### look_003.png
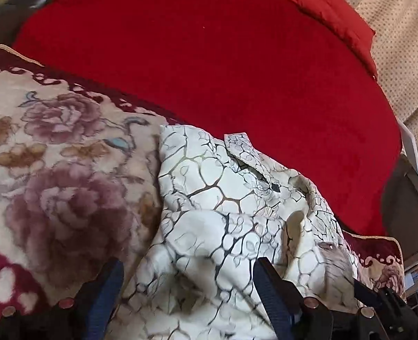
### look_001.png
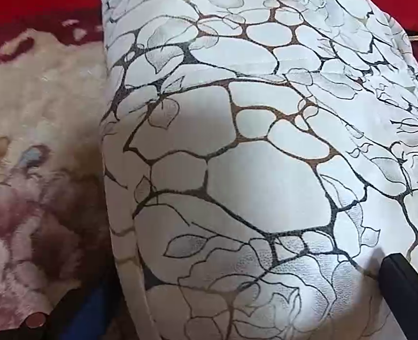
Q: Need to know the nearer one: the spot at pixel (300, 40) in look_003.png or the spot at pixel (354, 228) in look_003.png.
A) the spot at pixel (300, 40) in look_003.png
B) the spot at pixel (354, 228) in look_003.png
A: A
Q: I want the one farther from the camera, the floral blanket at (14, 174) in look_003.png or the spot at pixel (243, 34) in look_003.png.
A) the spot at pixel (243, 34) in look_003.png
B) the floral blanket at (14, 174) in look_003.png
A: A
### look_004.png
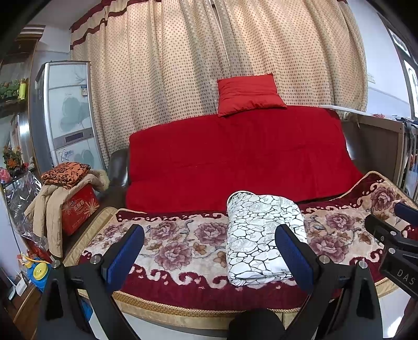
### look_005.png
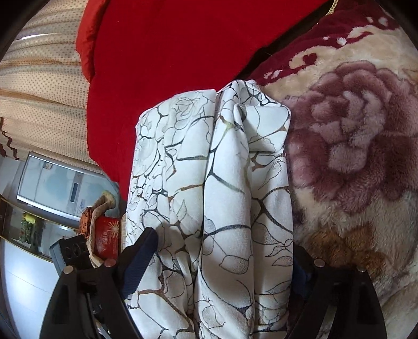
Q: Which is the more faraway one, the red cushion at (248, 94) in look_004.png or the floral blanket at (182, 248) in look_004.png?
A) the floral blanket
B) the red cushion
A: B
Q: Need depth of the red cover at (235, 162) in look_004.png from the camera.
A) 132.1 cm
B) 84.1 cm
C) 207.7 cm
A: B
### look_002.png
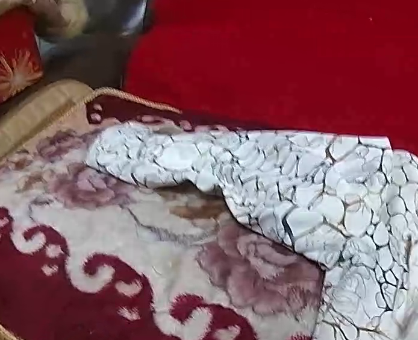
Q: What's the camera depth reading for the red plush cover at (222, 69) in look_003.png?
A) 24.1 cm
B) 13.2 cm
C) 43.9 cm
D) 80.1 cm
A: C
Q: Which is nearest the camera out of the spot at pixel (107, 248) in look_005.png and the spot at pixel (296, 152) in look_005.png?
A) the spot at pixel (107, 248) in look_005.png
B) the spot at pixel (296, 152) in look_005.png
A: B
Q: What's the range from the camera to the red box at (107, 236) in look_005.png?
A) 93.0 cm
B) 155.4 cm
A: A
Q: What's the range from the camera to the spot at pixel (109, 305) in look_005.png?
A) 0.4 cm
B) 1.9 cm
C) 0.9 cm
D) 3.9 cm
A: D
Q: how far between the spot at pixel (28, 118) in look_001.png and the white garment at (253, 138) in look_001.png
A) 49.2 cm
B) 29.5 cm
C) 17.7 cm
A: C
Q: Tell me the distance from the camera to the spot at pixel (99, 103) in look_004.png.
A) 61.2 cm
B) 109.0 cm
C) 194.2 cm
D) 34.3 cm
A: B
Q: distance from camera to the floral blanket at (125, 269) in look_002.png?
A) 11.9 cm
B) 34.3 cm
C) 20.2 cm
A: B
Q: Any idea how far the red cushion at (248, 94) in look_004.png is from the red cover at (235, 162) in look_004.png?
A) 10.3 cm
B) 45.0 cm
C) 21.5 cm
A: B
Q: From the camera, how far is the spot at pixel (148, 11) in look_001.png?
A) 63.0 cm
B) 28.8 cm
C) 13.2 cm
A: C
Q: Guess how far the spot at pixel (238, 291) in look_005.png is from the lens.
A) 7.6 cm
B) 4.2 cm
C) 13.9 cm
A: A
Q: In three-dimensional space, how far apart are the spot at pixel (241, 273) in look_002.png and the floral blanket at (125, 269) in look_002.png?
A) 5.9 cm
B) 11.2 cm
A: B
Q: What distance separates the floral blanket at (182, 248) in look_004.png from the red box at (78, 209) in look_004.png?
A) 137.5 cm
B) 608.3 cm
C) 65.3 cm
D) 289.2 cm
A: C
